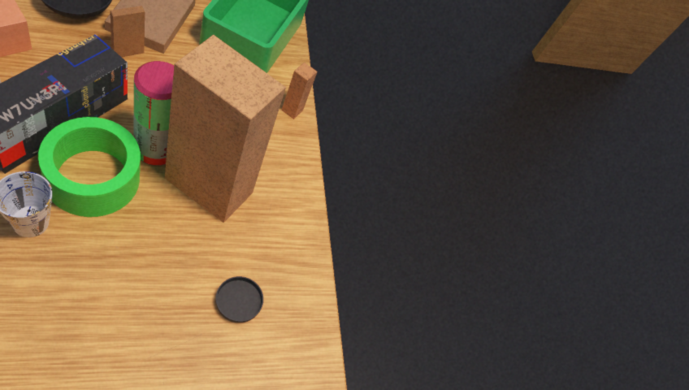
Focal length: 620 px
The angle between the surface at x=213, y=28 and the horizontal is 90°.
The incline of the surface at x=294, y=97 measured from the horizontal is 90°.
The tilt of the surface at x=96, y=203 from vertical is 0°.
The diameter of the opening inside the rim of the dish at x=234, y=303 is 0.05m.
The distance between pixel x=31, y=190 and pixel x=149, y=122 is 0.14m.
